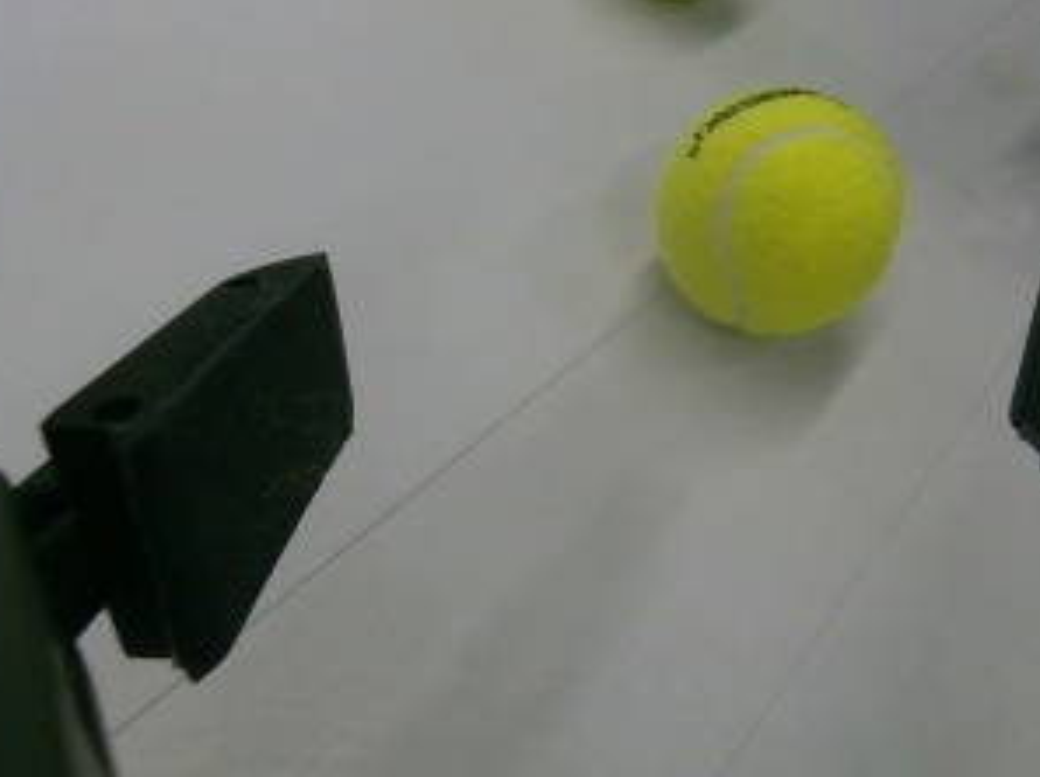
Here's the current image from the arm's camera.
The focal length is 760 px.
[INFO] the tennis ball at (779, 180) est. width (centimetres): 6.2
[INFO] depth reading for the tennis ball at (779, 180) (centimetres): 17.9
